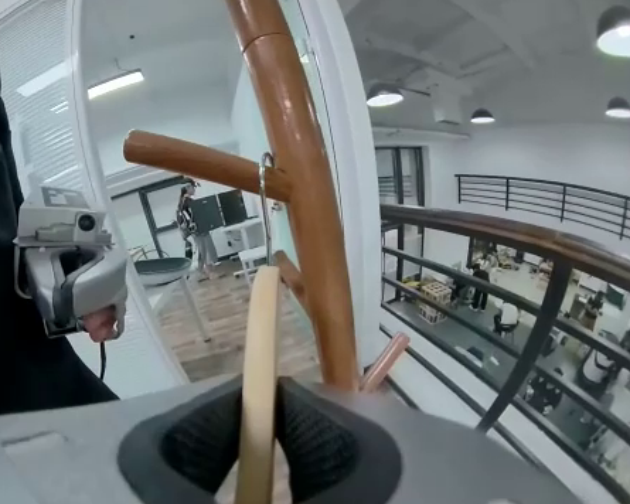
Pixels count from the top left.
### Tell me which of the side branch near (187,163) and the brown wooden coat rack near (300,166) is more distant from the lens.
the brown wooden coat rack

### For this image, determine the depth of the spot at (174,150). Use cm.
approx. 8 cm

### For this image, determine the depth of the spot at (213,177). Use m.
approx. 0.10 m

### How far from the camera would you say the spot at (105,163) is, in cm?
approx. 244 cm

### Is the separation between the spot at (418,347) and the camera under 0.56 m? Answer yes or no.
no

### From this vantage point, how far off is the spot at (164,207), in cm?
approx. 344 cm

